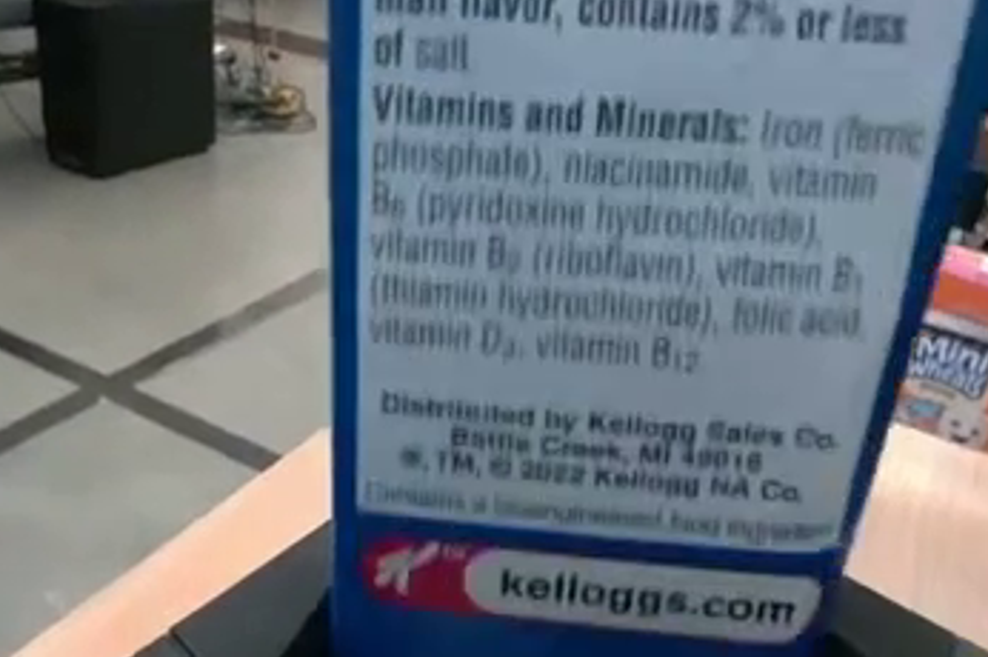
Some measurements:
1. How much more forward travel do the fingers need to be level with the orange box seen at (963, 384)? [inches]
~14.0 in.
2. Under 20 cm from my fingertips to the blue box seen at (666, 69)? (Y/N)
Y.
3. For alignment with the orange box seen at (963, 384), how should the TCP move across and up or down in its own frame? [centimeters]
24.9 cm right and 9.8 cm down.
